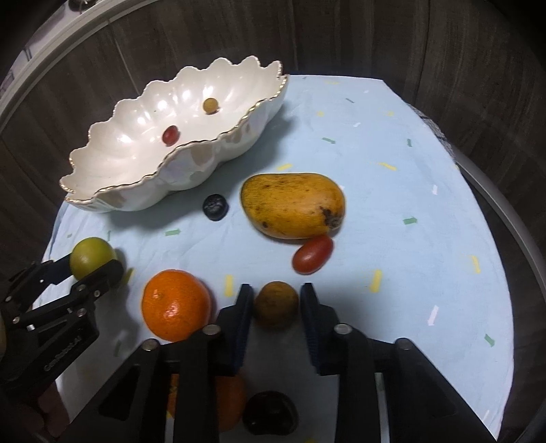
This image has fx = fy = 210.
Compared to 0.7 cm, is the red grape tomato wider? (yes/no)
yes
Please determine how far apart the small brown fruit at (275, 304) and the red grape tomato at (312, 254) are. A rough figure will do.
Close to 4 cm.
Quick one: is the small brown fruit at (275, 304) under 1 cm wide? (yes/no)
no
Any idea how wide the blueberry is? A rough figure will do.
Roughly 2 cm.
How far is it from the mango at (292, 210) over to the dark fruit at (270, 412)? A rough figure will do.
11 cm
